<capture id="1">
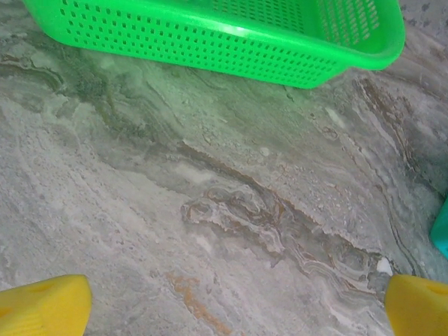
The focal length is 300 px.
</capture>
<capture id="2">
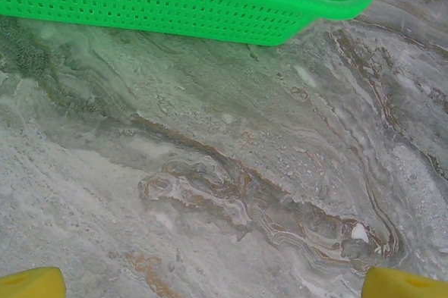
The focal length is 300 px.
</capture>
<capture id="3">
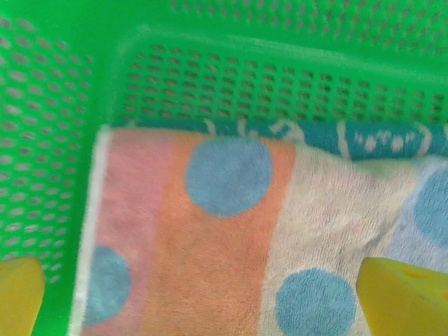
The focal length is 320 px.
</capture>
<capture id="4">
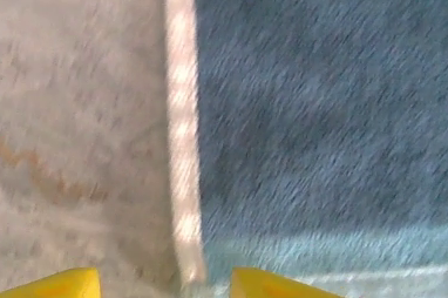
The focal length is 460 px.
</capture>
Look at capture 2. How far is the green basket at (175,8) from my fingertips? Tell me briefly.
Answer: Roughly 222 millimeters.
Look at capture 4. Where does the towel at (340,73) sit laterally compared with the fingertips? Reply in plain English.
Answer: 42 millimeters to the right to line up with the towel at (340,73).
